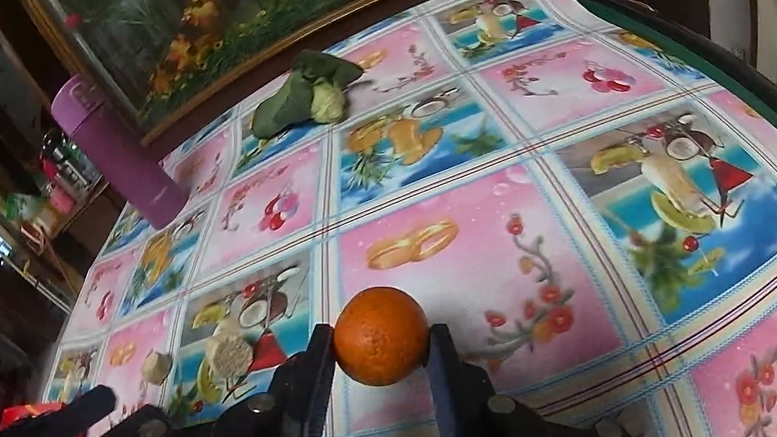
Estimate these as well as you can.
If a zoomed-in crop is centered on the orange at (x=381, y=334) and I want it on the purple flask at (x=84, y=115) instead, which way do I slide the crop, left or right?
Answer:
left
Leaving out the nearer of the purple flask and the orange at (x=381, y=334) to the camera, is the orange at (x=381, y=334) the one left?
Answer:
no
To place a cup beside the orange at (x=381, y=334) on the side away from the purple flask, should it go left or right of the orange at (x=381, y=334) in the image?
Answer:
right
